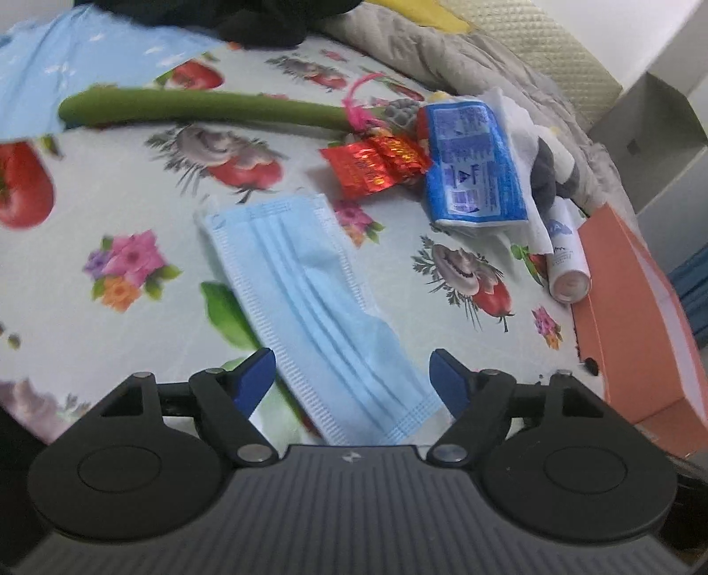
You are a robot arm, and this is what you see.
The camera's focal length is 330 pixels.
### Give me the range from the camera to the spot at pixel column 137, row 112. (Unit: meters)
approximately 0.218 meters

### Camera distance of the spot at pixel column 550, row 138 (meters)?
approximately 0.447 meters

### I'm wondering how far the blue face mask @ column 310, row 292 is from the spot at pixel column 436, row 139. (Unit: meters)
approximately 0.236 meters

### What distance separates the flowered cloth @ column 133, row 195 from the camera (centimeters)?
approximately 19.4 centimeters

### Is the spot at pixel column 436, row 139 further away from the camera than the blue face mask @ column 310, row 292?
yes

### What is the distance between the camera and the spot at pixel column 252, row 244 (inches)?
approximately 8.4 inches

